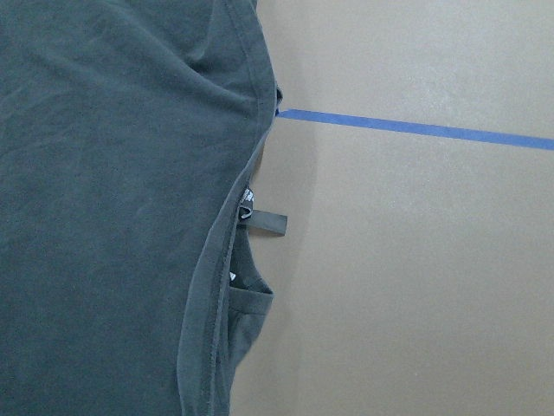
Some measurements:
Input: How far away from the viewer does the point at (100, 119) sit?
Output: ~366 millimeters
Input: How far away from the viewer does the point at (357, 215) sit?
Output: ~318 millimeters
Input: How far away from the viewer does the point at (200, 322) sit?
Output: ~289 millimeters
